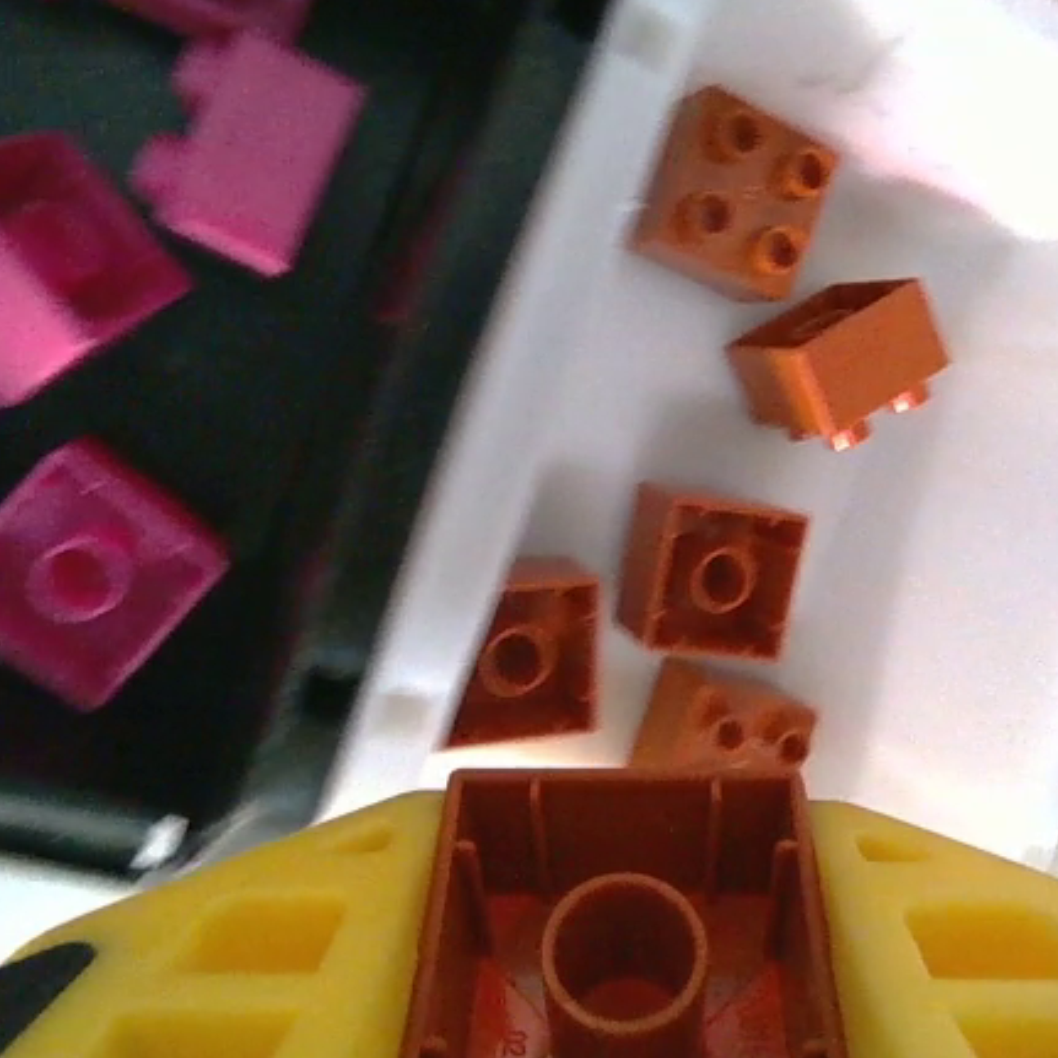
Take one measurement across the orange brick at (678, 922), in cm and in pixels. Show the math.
Physical size ≈ 3.1 cm
Edge pixels: (425, 922), (826, 922)
Apparent size = 826 − 425 = 401 px
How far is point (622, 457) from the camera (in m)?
0.207
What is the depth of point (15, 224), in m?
0.137
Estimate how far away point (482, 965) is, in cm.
8.9
